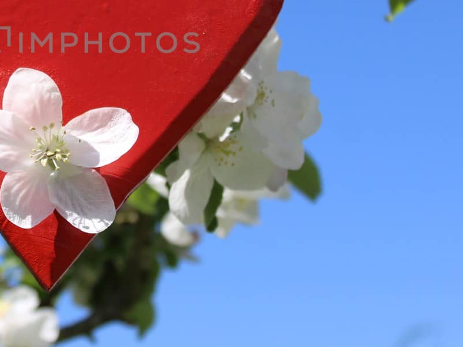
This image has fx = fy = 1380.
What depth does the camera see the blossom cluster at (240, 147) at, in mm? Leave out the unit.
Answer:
377
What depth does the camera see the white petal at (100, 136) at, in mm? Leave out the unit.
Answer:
328
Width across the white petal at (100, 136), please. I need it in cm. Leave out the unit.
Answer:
1.3
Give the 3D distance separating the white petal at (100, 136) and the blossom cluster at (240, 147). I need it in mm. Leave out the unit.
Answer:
64
